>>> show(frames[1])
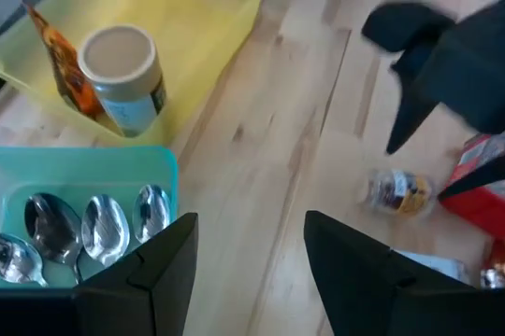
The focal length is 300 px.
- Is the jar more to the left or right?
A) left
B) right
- A)
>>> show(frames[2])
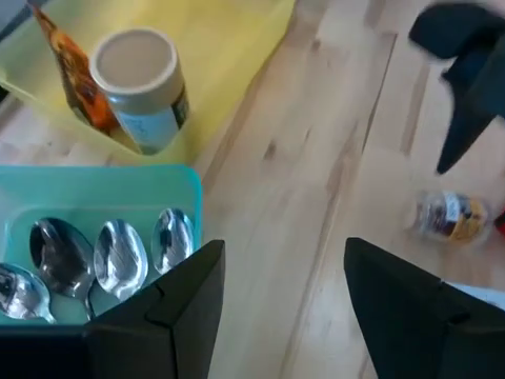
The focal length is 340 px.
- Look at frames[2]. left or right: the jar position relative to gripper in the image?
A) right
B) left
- B)
